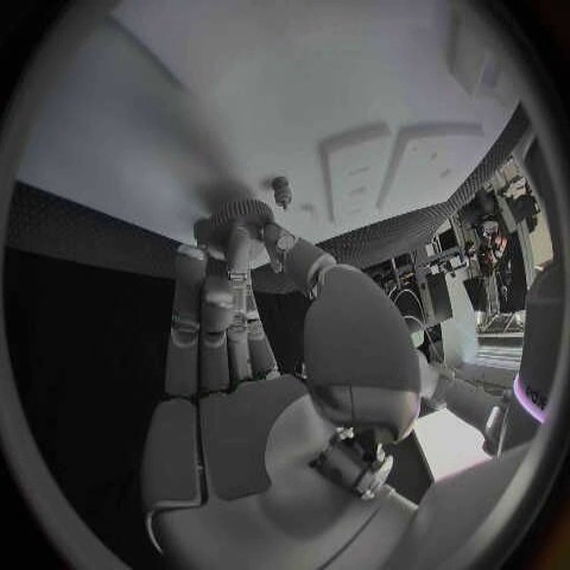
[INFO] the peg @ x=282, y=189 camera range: 4.4 inches
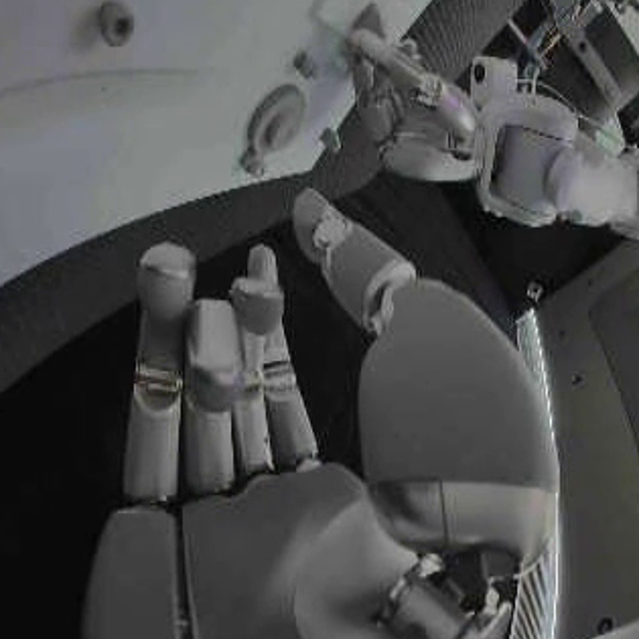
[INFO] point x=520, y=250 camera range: 88.0 inches
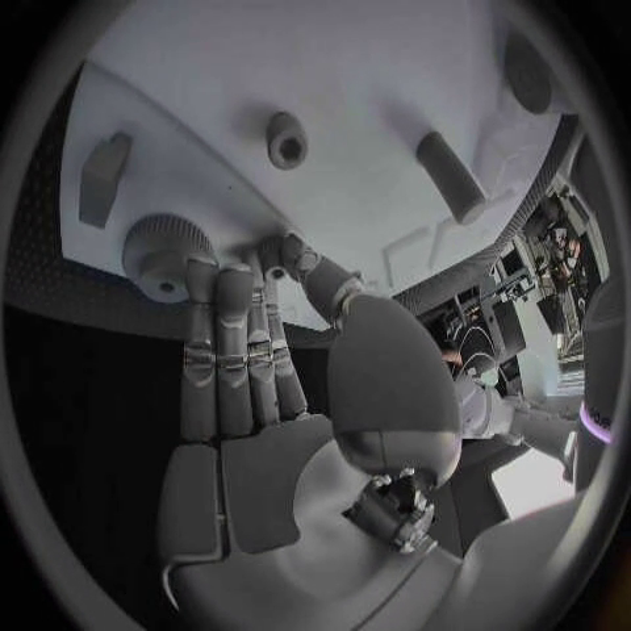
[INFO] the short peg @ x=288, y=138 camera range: 1.7 inches
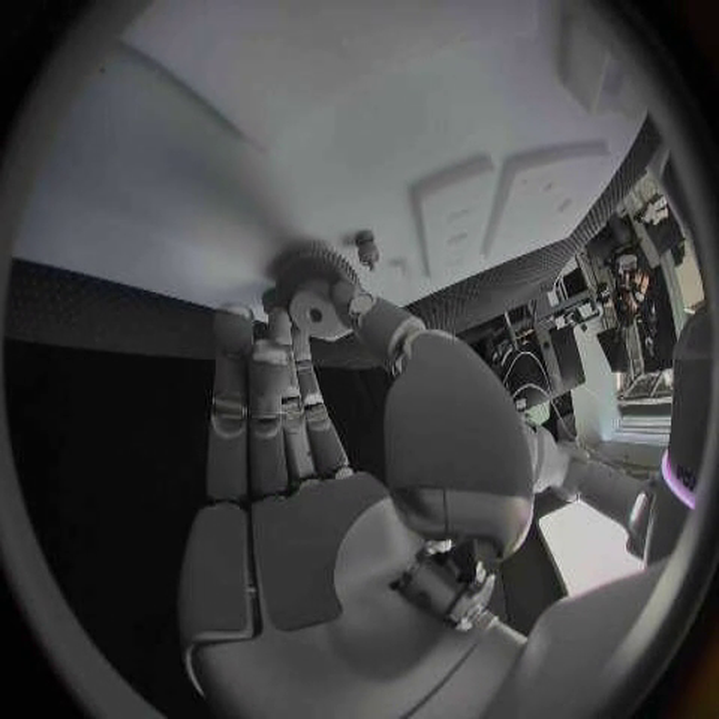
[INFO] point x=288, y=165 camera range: 2.7 inches
